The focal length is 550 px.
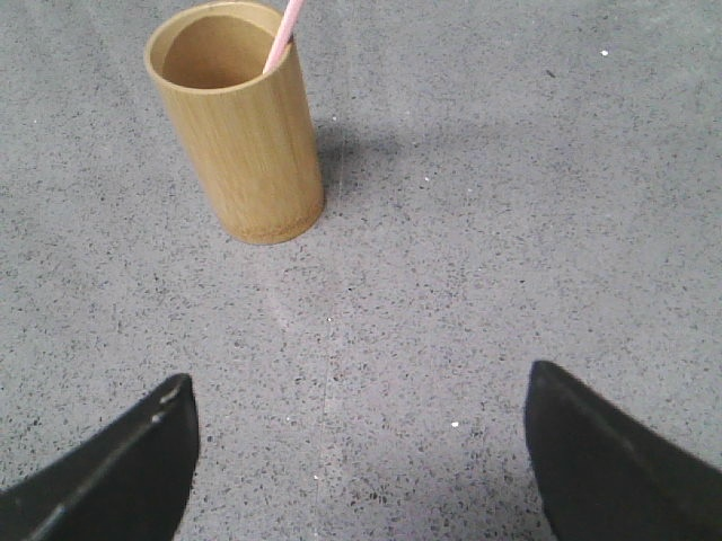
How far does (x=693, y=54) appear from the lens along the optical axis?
0.462 metres

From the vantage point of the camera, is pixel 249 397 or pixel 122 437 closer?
pixel 122 437

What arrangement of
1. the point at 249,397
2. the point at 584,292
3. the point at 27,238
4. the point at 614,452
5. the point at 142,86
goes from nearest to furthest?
the point at 614,452 → the point at 249,397 → the point at 584,292 → the point at 27,238 → the point at 142,86

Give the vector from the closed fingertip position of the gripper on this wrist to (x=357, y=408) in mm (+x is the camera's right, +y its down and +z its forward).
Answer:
(-3, 52, 194)

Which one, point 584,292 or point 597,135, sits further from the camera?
point 597,135

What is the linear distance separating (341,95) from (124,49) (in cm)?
22.0

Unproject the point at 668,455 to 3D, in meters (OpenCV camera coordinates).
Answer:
(0.043, 0.028, 0.078)

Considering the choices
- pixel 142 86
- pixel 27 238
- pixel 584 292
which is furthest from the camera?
pixel 142 86

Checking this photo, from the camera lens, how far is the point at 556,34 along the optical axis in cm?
49.0

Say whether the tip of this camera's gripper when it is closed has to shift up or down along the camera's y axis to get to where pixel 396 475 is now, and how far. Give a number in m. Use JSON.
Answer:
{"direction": "down", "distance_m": 0.081}

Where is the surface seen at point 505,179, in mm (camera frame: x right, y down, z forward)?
(107, -56, 399)

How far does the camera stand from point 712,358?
12.30 inches

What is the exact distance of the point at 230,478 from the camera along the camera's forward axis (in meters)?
0.294

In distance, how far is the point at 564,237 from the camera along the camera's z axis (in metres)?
0.367

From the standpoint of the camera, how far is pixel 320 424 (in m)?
0.307

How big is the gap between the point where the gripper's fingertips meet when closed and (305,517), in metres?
0.194

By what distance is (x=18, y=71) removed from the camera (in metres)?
0.515

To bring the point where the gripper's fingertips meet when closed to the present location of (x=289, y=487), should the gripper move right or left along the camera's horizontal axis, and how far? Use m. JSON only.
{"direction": "left", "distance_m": 0.038}

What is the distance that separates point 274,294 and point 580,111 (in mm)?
275

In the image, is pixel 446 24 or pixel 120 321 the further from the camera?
pixel 446 24

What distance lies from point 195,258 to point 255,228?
5.0 cm

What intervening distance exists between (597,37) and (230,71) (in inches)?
12.91

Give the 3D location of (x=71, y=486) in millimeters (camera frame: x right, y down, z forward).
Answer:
(-38, 30, 74)

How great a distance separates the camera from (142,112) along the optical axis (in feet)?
1.543

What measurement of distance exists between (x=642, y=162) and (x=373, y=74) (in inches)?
8.79

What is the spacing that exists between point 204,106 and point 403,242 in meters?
0.157

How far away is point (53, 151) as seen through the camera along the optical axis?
1.473 feet
